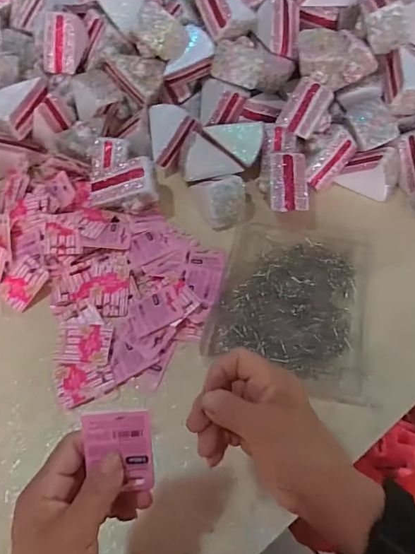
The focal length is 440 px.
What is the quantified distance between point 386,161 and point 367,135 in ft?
0.15

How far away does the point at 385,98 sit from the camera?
61.7cm

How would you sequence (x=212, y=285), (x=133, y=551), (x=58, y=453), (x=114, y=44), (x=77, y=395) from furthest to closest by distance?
1. (x=114, y=44)
2. (x=212, y=285)
3. (x=77, y=395)
4. (x=133, y=551)
5. (x=58, y=453)

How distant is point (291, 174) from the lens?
1.917 feet

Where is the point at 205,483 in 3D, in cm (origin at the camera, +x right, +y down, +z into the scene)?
(-0.2, 20.0, 46.2)

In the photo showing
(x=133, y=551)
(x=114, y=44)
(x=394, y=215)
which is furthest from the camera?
(x=114, y=44)

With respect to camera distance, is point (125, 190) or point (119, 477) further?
point (125, 190)

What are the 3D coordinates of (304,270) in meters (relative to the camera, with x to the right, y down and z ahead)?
(0.128, -0.011, 0.575)

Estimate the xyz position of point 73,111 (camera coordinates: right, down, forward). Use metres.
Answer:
(-0.214, -0.266, 0.679)

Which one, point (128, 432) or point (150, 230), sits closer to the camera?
point (128, 432)

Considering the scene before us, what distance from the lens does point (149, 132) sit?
25.44 inches

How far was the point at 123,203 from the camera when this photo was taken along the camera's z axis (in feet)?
1.91

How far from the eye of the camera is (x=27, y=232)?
1.877 ft

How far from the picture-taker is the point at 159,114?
627 mm

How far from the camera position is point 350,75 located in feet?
2.01

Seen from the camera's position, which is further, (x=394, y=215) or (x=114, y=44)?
(x=114, y=44)

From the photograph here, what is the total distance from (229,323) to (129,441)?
0.24m

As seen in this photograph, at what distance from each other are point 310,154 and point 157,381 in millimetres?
382

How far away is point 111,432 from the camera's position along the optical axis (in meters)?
0.32

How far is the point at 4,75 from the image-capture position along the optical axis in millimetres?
721

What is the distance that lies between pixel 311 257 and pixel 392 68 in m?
0.31

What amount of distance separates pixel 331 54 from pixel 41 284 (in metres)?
0.50

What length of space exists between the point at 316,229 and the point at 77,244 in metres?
0.34
